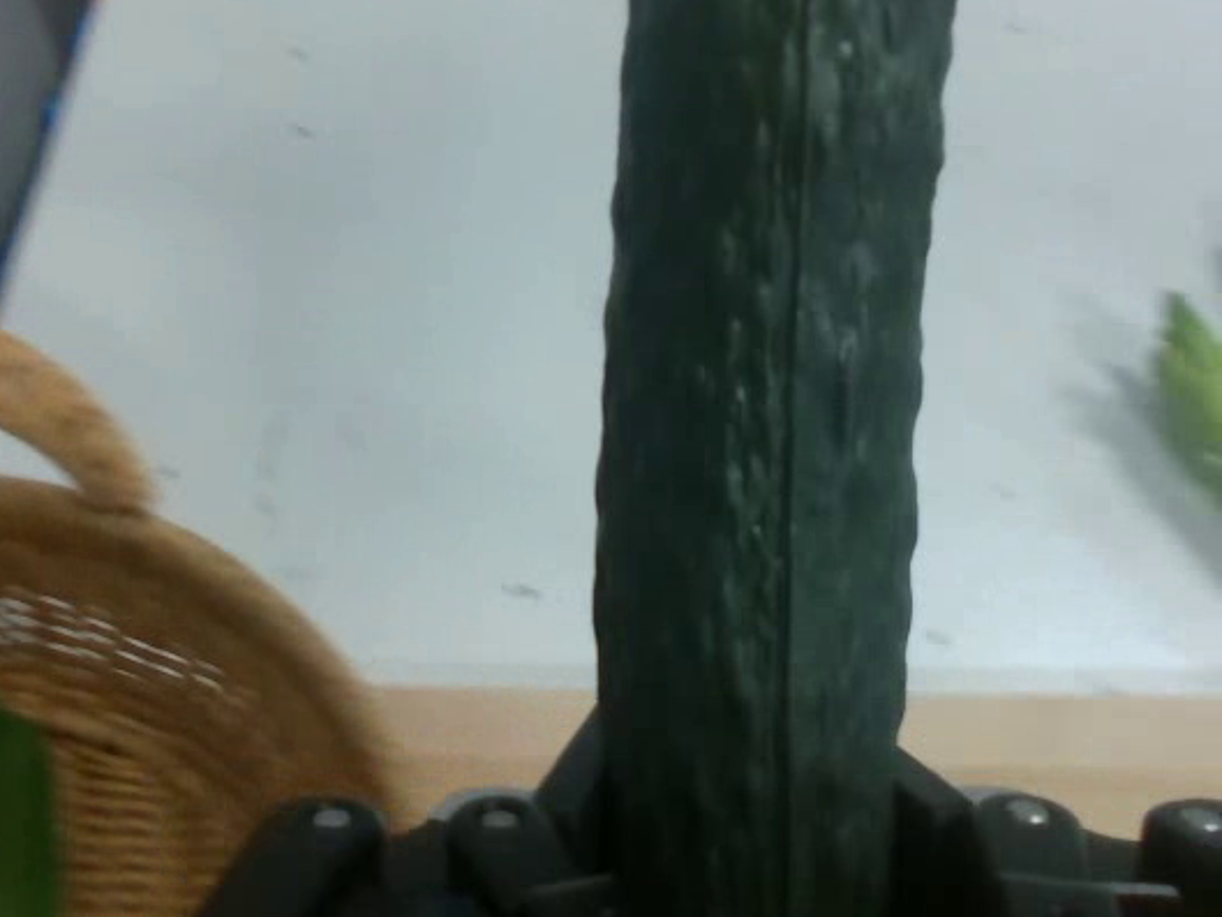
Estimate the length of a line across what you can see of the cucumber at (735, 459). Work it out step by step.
Actual size ≈ 3.0 cm
Edges: (600, 450), (914, 473)
Size in pixels = √((914 - 600)² + (473 - 450)²) = 315 px
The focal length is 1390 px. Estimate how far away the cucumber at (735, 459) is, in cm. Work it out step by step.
Distance from the camera = focal length × actual size / size in pixels = 1390 × 3.0 / 315 = 13.2 cm
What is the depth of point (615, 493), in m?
0.14
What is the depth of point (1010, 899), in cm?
10.9
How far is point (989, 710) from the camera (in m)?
0.38
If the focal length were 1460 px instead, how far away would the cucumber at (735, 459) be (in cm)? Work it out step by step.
Distance from the camera = focal length × actual size / size in pixels = 1460 × 3.0 / 315 = 13.9 cm
